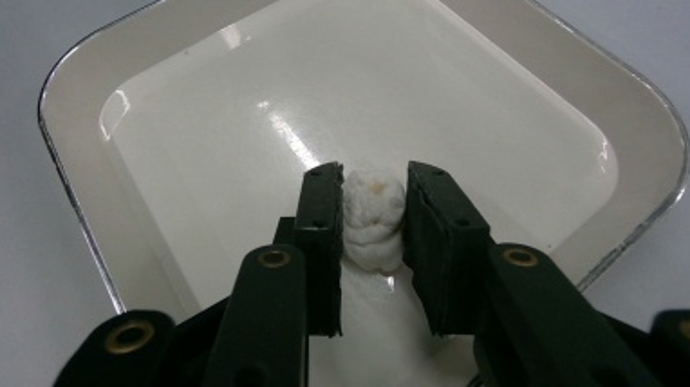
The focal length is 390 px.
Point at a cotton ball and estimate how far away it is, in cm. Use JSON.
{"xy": [374, 192], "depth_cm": 9.2}
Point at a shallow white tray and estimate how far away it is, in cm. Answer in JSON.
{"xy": [371, 60], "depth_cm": 14.3}
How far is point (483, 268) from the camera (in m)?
0.069
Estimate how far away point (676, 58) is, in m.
0.139
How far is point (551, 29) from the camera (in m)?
0.126
